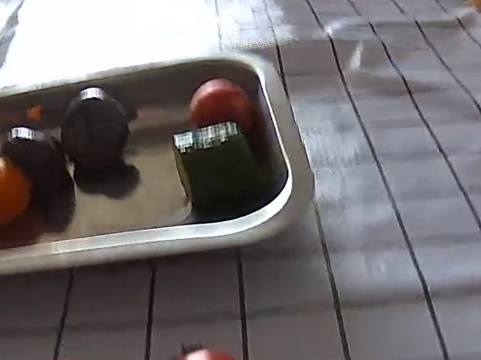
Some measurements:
**Question:** Based on the image, is the dark round fruit at pixel 95,124 less than 2 cm across? (Y/N)
**Answer:** N

**Question:** In the frame, which way do you look from the dark round fruit at pixel 95,124 to find the metal tray at pixel 122,208: down or up?
**Answer:** down

**Question:** Give the horizontal direction the metal tray at pixel 122,208 has to move in to be centred in the image.
**Answer:** right

**Question:** Does the dark round fruit at pixel 95,124 need to be pushed right or left to be horizontally centred in the photo?
**Answer:** right

